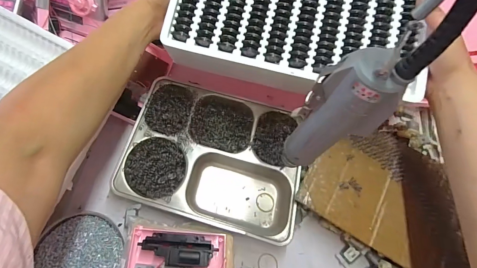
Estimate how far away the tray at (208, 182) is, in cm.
48.2
